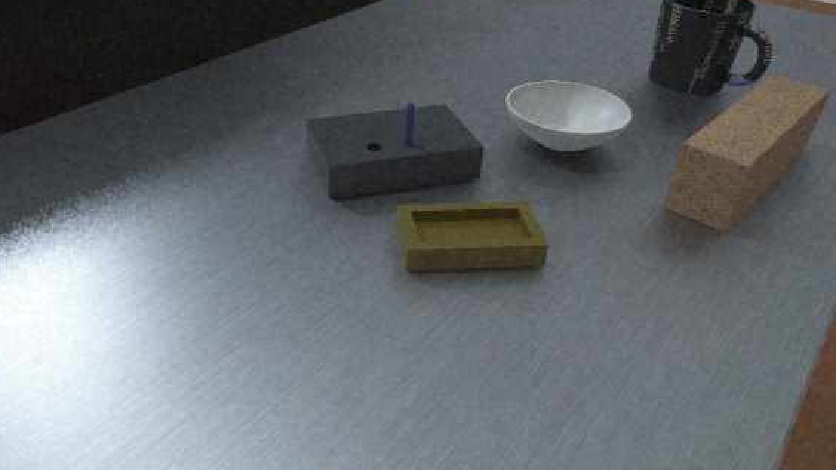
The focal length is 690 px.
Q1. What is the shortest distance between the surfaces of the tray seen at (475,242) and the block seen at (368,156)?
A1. 4.1 cm

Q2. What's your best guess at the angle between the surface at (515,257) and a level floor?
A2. 90°

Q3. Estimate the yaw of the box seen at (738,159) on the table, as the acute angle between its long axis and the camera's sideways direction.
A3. 49°

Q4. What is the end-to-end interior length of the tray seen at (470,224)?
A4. 6.8 cm

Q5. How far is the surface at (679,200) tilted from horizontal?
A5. 90°

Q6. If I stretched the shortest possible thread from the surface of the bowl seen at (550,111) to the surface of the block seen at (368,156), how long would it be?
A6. 4.0 cm

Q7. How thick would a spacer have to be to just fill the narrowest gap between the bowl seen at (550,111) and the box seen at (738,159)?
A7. 5.2 cm

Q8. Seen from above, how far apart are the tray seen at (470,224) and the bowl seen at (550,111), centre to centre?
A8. 16.8 cm

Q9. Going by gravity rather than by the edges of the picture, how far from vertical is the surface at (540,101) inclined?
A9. 43°

